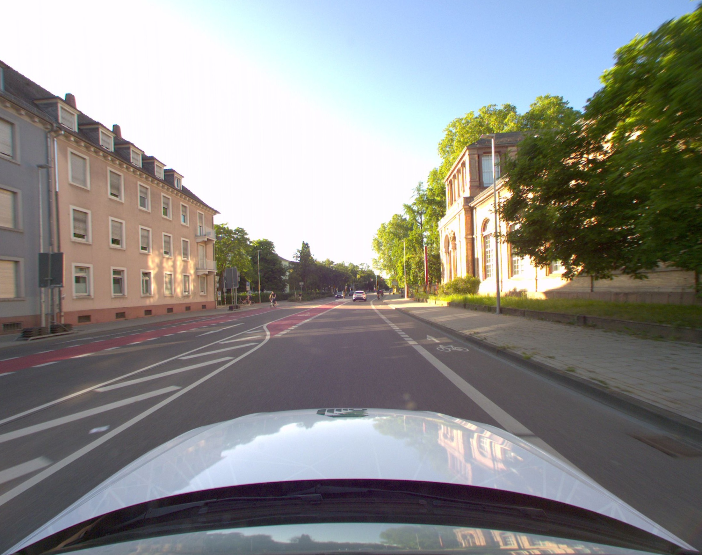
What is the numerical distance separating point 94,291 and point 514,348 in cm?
2348

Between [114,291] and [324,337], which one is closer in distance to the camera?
[324,337]

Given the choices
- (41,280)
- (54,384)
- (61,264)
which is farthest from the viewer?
(41,280)

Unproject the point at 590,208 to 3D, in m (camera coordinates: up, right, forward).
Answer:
(1.98, 6.98, 9.49)

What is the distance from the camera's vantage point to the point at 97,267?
19462 mm

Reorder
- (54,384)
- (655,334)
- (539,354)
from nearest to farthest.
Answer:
1. (54,384)
2. (539,354)
3. (655,334)

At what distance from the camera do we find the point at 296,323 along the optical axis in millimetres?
14943

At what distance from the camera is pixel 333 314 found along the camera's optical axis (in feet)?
67.1

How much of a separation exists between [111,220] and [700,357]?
1098 inches

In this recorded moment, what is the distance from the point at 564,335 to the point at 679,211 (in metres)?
3.88

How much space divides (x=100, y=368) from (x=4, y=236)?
14.2m

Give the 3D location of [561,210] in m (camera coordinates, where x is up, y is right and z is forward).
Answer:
(1.97, 6.28, 9.68)

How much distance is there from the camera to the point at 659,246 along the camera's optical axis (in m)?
8.08

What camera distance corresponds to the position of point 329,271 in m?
78.0

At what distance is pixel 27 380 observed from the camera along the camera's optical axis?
18.1 ft

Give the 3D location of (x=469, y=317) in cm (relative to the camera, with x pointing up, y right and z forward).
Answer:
(-182, 541, 1445)

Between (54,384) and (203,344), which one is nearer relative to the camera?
(54,384)

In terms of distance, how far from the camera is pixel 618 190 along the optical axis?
18.6ft

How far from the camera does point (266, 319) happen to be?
17861mm

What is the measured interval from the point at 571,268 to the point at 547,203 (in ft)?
9.31

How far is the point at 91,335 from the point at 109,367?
10410mm

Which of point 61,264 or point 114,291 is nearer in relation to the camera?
point 61,264

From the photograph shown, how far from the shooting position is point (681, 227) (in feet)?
26.9
